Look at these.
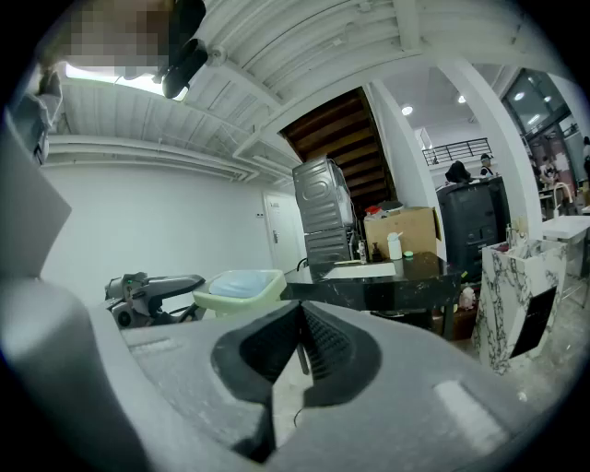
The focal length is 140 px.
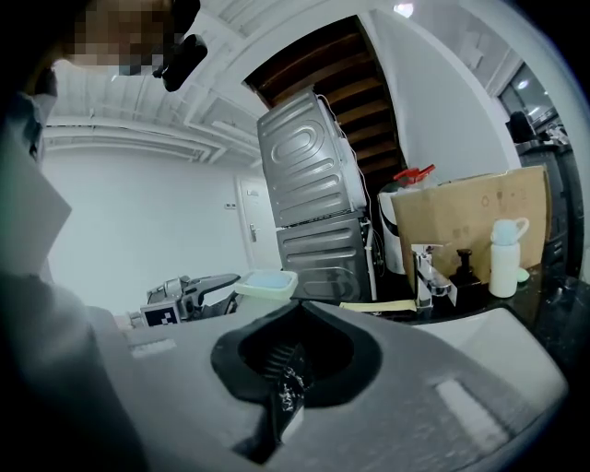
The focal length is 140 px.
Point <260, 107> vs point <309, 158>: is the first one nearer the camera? No.
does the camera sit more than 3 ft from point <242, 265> Yes.
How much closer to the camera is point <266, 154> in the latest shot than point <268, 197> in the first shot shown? 9 ft.
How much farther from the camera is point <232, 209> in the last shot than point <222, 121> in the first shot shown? 3 ft.
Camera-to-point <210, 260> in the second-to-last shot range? 7 ft.
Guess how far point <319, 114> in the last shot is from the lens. 2 ft.
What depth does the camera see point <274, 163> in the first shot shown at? 9 ft.
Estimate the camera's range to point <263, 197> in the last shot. 10 ft.
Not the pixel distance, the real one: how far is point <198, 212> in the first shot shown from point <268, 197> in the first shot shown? 6 ft.
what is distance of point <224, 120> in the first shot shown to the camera 5 ft.
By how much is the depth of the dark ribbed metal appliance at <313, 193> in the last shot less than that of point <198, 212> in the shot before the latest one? 5 ft.
